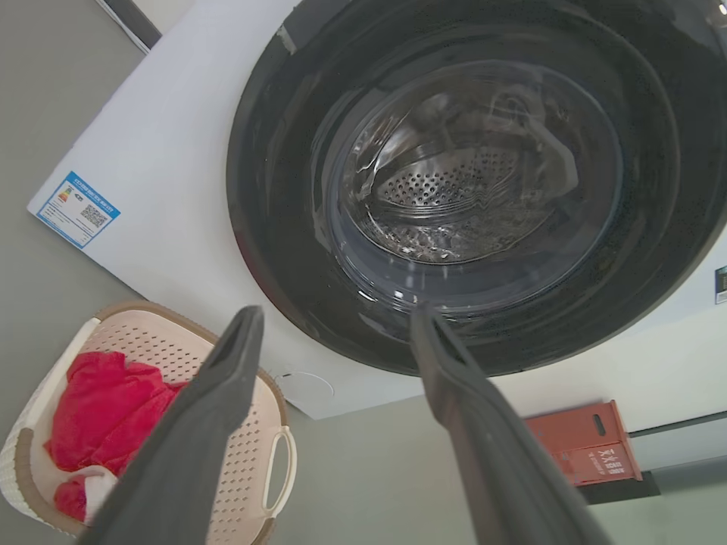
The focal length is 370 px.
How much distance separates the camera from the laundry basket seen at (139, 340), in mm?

Close to 459 mm.

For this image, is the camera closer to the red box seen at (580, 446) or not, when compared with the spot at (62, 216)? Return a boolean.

False

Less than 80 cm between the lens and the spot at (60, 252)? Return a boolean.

True

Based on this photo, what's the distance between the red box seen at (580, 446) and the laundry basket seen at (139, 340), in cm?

Just about 219.3 cm.

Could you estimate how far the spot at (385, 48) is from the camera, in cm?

Depth: 31.3 cm.

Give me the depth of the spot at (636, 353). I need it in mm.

Close to 1708 mm.

